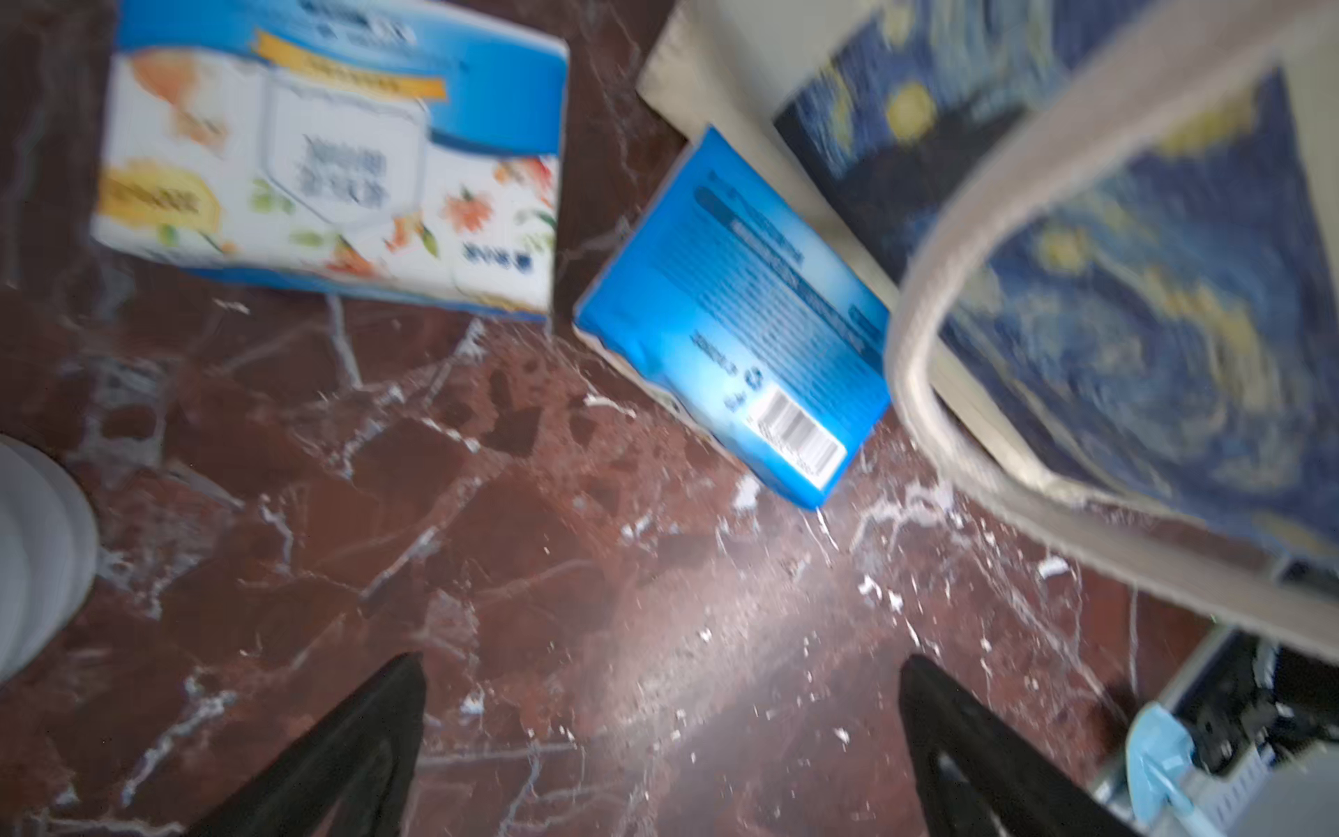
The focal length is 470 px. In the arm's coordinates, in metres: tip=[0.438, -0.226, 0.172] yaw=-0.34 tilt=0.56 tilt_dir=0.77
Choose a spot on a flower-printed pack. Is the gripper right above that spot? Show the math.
Flower-printed pack: pixel (333, 166)
Going straight down, the gripper lands at: (588, 527)
Error right in the picture: about -0.088 m
Error up in the picture: about 0.126 m
Picture right, in the arm's axes = (cos(yaw), sin(yaw)) = (cos(-0.34), sin(-0.34)) = (0.943, -0.333)
Picture up, in the arm's axes = (-sin(yaw), cos(yaw)) = (0.333, 0.943)
Move = error right * picture right + error up * picture up = -0.088 * (0.943, -0.333) + 0.126 * (0.333, 0.943) = (-0.041, 0.148) m
Goal = tip + move = (0.438, -0.226) + (-0.041, 0.148) = (0.397, -0.078) m
Length of the move = sqrt((-0.041)^2 + 0.148^2) = 0.154 m
Lined up (within 0.02 m)? 0.154 >= 0.02, so no
